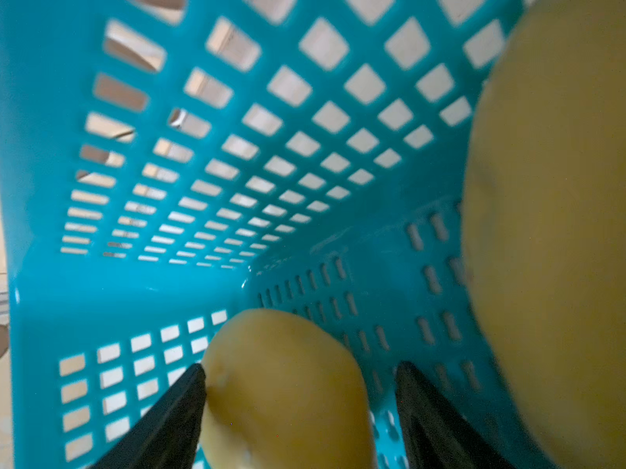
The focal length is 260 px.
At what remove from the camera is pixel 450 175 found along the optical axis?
0.290ft

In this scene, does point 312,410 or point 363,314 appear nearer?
point 312,410

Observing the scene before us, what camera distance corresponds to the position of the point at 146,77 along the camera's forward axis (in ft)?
0.163

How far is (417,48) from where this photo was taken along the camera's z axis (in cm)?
5.4

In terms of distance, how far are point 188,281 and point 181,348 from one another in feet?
0.113

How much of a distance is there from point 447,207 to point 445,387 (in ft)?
0.192

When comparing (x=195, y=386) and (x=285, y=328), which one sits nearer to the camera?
(x=195, y=386)

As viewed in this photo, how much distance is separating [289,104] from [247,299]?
0.129 meters

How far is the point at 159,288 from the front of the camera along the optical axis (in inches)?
5.49

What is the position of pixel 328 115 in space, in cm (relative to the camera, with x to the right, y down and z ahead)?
(0.4, -2.8, 6.7)

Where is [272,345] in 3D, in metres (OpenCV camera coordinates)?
(-0.015, 0.038, 0.096)

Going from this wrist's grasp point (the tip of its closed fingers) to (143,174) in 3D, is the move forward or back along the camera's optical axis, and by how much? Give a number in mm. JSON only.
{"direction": "back", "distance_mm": 22}

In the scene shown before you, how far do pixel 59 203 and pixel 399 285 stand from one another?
117 mm

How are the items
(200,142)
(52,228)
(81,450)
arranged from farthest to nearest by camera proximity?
(81,450) → (52,228) → (200,142)

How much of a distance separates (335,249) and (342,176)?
0.040 meters

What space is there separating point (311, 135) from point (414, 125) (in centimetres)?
2.9

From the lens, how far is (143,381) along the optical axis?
130 mm

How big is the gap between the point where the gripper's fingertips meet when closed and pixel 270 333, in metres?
0.018

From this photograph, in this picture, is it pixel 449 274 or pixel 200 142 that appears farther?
pixel 449 274

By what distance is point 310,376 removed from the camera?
0.088 m

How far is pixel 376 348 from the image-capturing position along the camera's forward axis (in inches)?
4.39

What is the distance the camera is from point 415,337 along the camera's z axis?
10.1 centimetres

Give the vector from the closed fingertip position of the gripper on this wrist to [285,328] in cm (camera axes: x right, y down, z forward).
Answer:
(-0.5, -1.4, 0.7)

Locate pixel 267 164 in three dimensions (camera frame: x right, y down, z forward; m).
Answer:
(-0.014, -0.020, 0.079)

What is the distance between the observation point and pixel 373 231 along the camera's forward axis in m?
0.109

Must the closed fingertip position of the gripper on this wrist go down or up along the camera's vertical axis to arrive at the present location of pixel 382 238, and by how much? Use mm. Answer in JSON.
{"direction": "up", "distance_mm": 47}

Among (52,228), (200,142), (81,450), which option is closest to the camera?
(200,142)
